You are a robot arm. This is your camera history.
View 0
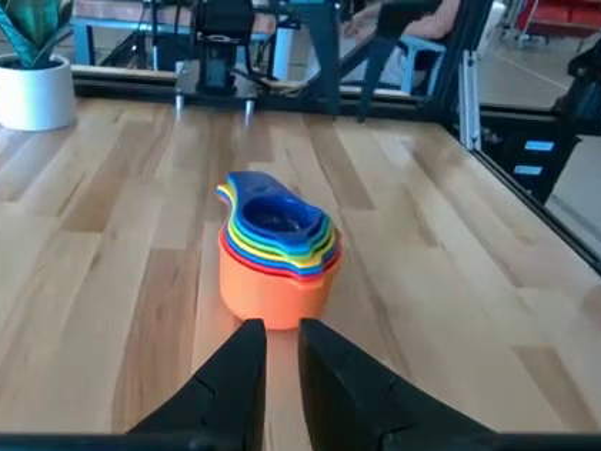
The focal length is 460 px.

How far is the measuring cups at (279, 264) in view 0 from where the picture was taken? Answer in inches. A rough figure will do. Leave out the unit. 11
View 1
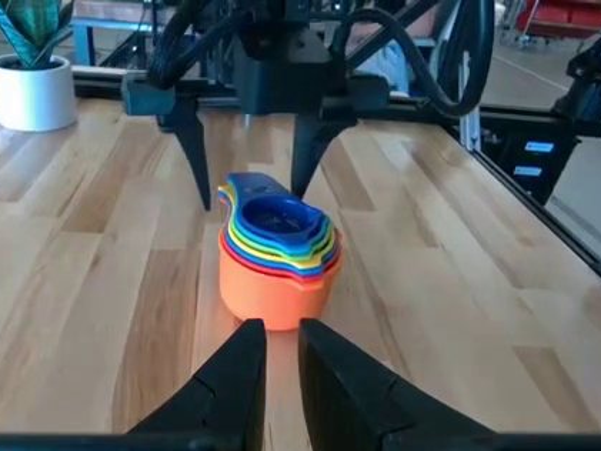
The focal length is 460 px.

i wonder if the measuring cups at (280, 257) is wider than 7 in No.
